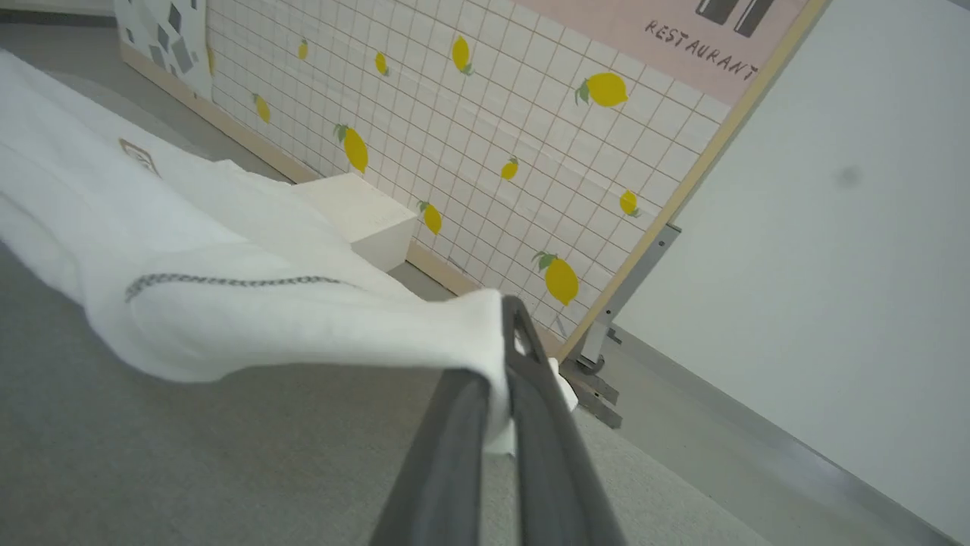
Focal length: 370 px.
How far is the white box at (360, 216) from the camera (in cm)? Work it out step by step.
True span: about 27.6 cm
Endpoints: (307, 182), (408, 248)
Apparent span = sqrt((408 - 307)^2 + (248 - 182)^2) = 121 px
Distance = focal length * true span / apparent span = 370 * 27.6 / 121 = 84.4 cm
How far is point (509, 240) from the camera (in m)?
0.818
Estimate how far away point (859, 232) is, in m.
0.663
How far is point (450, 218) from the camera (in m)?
0.869
